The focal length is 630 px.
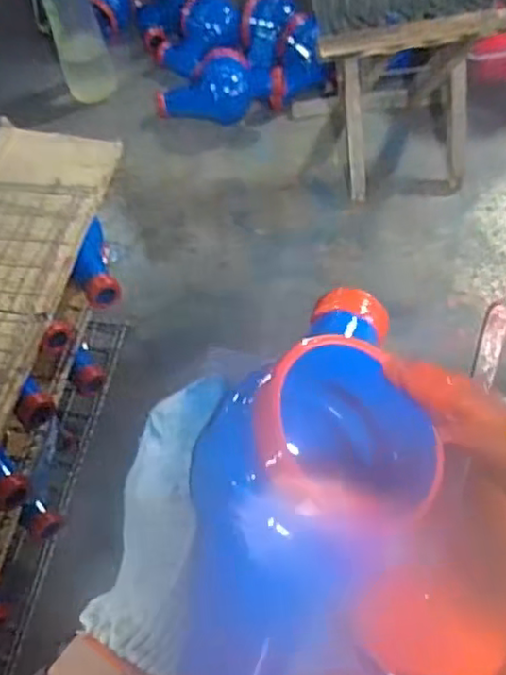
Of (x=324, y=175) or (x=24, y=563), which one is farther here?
(x=324, y=175)

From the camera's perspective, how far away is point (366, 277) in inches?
36.37

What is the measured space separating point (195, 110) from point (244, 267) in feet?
0.988

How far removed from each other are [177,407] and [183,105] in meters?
0.915

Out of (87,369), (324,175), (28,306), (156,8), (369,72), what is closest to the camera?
(28,306)

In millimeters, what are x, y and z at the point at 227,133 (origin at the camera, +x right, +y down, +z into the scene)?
(-40, -329, 1108)

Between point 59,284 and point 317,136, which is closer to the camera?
point 59,284

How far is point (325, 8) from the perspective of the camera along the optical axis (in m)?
0.840

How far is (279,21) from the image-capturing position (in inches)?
44.33

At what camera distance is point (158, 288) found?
931mm

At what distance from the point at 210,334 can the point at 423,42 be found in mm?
444

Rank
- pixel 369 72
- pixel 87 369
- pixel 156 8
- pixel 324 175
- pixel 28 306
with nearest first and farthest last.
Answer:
1. pixel 28 306
2. pixel 87 369
3. pixel 369 72
4. pixel 324 175
5. pixel 156 8

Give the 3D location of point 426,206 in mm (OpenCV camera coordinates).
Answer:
(269, -197, 994)

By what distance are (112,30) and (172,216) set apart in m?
0.416

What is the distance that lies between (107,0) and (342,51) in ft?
1.883

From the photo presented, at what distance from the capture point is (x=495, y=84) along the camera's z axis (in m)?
1.083

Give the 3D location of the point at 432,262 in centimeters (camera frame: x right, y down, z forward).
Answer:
(26.5, -10.6, 93.1)

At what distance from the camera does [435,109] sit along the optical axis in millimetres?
1103

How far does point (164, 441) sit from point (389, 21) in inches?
28.73

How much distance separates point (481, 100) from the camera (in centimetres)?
108.7

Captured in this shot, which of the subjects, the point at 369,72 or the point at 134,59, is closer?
the point at 369,72

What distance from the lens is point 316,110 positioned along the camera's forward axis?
44.10 inches

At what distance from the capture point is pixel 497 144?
1.037 metres
